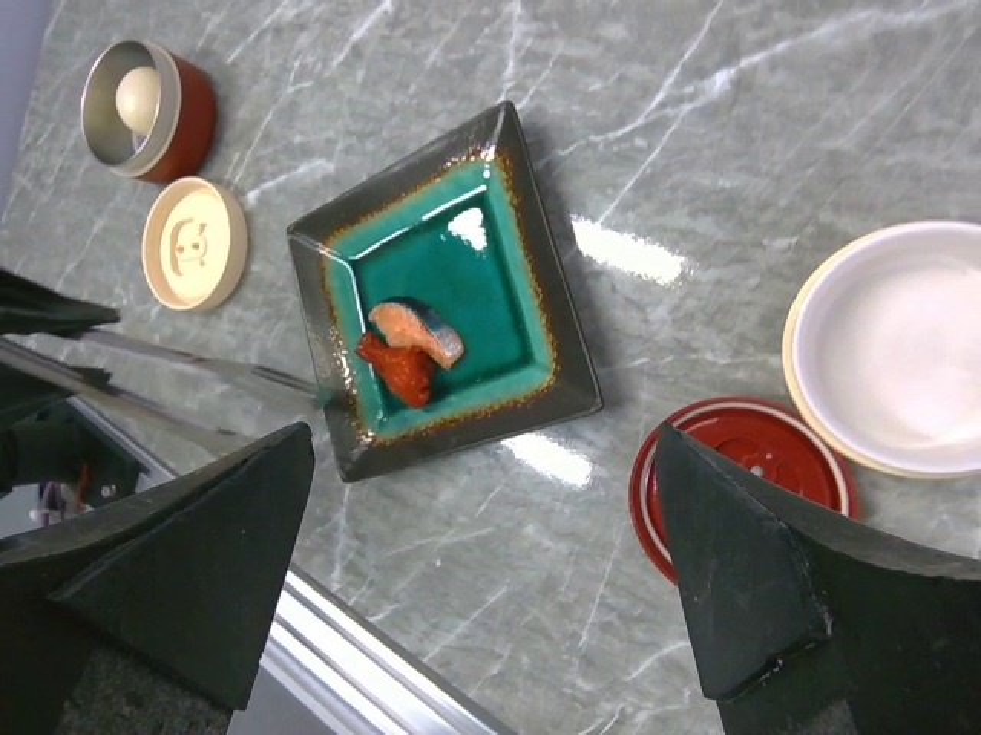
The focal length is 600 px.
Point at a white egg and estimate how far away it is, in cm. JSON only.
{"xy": [138, 92], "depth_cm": 51.8}
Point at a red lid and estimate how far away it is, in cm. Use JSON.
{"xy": [761, 435], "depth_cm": 33.1}
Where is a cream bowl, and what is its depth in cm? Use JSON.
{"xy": [883, 322], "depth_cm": 29.8}
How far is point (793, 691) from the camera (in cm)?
7.7
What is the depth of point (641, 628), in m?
0.367
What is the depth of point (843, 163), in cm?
32.3
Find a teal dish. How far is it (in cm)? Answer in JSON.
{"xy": [445, 230], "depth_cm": 42.0}
